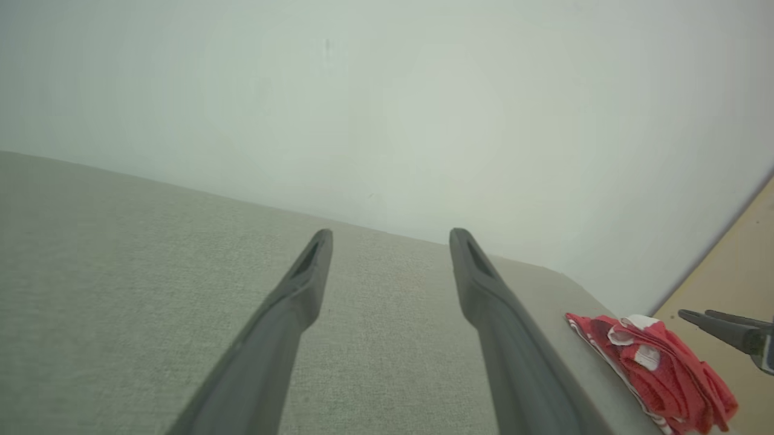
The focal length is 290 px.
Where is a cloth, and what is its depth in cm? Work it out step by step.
Location: (678, 388)
Endpoints: (629, 388), (681, 341)
Apparent size = √((681 − 629)² + (388 − 341)²) = 70 px
Actual size ≈ 8.3 cm
Distance = focal length × actual size ÷ apparent size = 290 × 8.3 ÷ 70 = 34.4 cm
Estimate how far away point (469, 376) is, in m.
0.28
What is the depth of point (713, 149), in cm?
83.9
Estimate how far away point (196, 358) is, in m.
0.20
